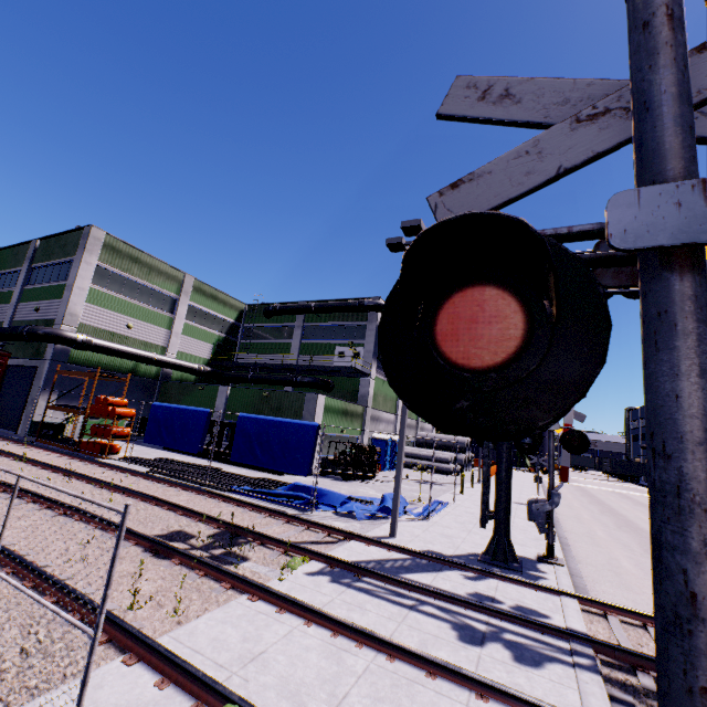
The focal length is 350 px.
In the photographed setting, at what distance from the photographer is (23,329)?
23.0m

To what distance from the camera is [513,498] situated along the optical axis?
22031 mm

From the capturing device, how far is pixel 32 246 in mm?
29125

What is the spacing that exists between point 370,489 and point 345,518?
7099mm

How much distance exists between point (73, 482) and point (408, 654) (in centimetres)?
1268

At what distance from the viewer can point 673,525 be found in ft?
3.41

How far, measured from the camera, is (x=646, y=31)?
141cm

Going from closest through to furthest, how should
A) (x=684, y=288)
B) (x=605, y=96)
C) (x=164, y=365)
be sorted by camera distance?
(x=684, y=288)
(x=605, y=96)
(x=164, y=365)

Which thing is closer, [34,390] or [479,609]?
[479,609]

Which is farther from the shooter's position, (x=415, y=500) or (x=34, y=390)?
(x=34, y=390)

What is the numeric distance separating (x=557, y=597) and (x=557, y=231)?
30.8 feet

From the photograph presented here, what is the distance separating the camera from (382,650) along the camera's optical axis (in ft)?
16.5

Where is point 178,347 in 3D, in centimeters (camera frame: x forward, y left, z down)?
(3212, 1591, -55)

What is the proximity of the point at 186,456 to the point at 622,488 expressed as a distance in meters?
52.3

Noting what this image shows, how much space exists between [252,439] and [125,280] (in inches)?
848

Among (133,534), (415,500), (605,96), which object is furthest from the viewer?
(415,500)

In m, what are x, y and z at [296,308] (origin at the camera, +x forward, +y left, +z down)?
(34.31, 5.52, -4.34)

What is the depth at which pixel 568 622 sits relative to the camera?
6559 millimetres

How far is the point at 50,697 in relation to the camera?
3580 mm

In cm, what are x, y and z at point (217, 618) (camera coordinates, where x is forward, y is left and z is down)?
(532, 205, 398)

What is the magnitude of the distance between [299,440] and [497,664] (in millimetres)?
9346

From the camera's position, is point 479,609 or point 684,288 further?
point 479,609

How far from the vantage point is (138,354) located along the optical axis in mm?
27453
